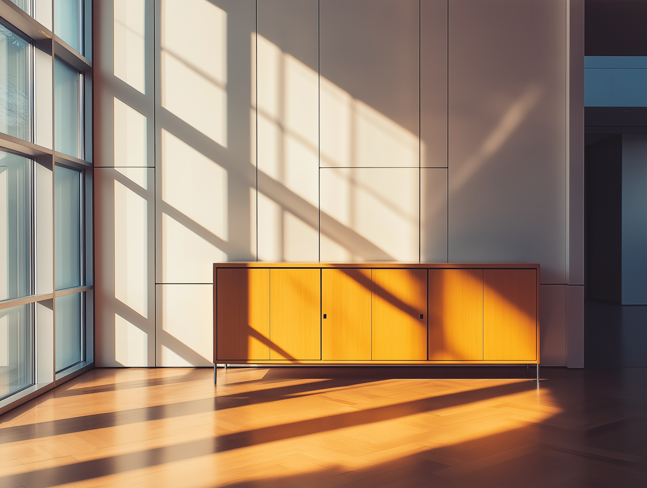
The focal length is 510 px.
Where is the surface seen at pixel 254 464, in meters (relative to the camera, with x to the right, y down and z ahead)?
(-0.38, 1.22, 2.84)

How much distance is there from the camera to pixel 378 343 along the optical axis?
4727 millimetres

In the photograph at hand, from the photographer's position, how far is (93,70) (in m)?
5.35

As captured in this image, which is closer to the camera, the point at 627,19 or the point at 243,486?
the point at 243,486

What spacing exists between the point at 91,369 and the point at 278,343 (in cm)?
208

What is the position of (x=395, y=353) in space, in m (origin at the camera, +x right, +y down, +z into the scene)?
(0.66, 1.00, 4.73)

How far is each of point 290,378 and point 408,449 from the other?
2.07 meters

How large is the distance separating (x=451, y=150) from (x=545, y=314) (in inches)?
76.3

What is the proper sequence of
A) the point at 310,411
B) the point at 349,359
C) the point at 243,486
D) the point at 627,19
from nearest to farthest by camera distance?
the point at 243,486, the point at 310,411, the point at 349,359, the point at 627,19

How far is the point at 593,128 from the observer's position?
10.5 metres

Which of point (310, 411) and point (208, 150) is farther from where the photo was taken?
point (208, 150)

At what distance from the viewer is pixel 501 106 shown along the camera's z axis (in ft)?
17.5

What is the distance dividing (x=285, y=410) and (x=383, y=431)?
0.84 m

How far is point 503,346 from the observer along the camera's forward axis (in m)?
4.71

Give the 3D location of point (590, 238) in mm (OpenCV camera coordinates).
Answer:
(6109, -123, 11789)

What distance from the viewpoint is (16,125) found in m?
4.20

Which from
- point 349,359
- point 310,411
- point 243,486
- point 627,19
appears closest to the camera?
point 243,486

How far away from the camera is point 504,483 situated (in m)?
2.60

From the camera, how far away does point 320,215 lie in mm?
5328

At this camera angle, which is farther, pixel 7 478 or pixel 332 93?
pixel 332 93

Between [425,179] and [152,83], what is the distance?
300cm

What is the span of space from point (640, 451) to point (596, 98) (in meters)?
8.86

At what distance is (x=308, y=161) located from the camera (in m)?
5.34
